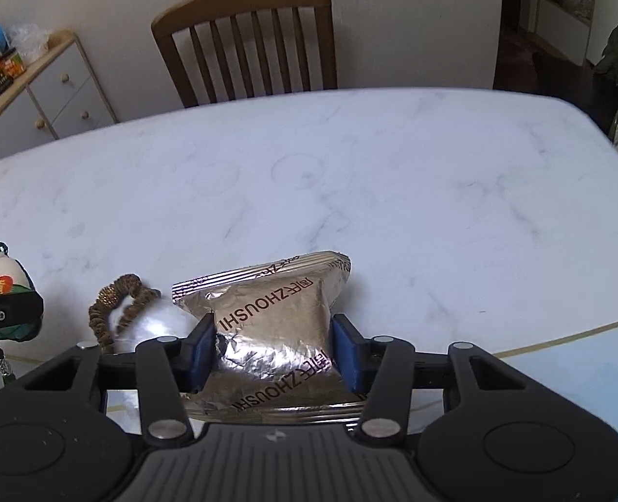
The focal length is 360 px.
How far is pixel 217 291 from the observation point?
148 mm

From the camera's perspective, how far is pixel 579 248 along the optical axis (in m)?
0.217

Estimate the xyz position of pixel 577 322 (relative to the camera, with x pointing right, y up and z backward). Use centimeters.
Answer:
(17.6, -4.8, -18.7)

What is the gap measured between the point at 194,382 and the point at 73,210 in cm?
30.4

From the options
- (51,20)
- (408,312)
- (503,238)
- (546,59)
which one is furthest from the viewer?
(546,59)

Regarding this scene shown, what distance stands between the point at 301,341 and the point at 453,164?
22.1 centimetres

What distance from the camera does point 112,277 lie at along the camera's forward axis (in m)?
0.251

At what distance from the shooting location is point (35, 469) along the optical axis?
3.6 cm

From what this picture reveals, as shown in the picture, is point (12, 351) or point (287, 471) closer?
point (287, 471)

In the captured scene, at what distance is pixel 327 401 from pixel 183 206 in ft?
0.713

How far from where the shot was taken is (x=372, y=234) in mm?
248

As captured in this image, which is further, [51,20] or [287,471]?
[51,20]

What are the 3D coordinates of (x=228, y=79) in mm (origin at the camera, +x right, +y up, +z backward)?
(-210, 462, -886)

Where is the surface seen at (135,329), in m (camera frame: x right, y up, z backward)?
(-0.090, -0.042, -0.173)

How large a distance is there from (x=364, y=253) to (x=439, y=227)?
5.8cm

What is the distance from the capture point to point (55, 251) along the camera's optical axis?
0.902 feet

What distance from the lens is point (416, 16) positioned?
845mm

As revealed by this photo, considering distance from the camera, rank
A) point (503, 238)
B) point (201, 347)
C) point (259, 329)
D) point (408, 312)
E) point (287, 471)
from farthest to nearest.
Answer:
point (503, 238) > point (408, 312) > point (259, 329) > point (201, 347) > point (287, 471)

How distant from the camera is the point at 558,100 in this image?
12.89 inches

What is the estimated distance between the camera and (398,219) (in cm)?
25.3

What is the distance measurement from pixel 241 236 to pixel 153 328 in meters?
0.106

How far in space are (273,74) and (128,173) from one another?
2.314ft

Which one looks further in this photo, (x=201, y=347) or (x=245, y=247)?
(x=245, y=247)
